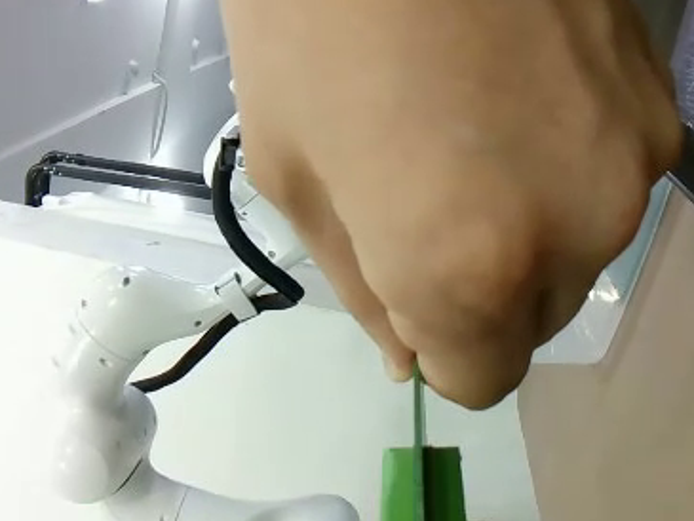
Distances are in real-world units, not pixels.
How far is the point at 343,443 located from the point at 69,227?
1.087 metres

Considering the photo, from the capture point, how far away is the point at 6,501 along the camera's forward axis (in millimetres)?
2388

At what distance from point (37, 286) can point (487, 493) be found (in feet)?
4.997

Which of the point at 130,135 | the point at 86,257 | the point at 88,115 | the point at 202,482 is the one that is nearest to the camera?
the point at 86,257

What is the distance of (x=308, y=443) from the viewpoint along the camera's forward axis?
6.650 ft

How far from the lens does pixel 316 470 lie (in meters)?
2.063

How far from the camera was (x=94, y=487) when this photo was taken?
2.451ft

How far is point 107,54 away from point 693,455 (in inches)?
137.94

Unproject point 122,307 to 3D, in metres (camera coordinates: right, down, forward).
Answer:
(-0.257, 0.051, 0.757)

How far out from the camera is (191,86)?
15.594 feet

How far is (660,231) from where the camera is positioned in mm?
515

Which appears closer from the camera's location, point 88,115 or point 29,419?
point 29,419

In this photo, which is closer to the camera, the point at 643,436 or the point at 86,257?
the point at 643,436

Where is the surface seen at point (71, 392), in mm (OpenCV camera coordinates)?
(-331, 153, 764)

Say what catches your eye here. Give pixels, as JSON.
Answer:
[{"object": "PCB", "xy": [417, 417]}]

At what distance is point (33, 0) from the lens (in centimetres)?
245.6

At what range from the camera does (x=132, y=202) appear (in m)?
2.282

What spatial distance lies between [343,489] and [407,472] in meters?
2.038
